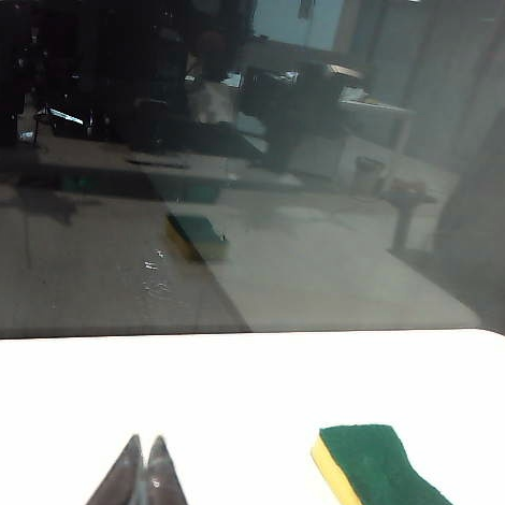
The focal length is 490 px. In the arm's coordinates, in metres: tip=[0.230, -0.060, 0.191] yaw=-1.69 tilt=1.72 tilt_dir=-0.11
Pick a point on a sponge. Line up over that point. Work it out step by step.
Sponge: pixel (385, 470)
Where the gripper would land: below the image
Offset right in the image ≈ 0.175 m
Offset up in the image ≈ 0.212 m
Image right, in the arm's axes = (cos(yaw), sin(yaw)) = (cos(-1.69), sin(-1.69)) = (-0.119, -0.993)
Image up, in the arm's axes = (-sin(yaw), cos(yaw)) = (0.993, -0.119)
Move = offset right × image right + offset up × image up = 0.175 × (-0.119, -0.993) + 0.212 × (0.993, -0.119) = (0.190, -0.199) m
Target = tip + move = (0.230, -0.060) + (0.190, -0.199) = (0.420, -0.259) m
Length of the move = √(0.190² + (-0.199)²) = 0.275 m
Lined up before the move (within 0.02 m)? 0.275 ≥ 0.02, so no
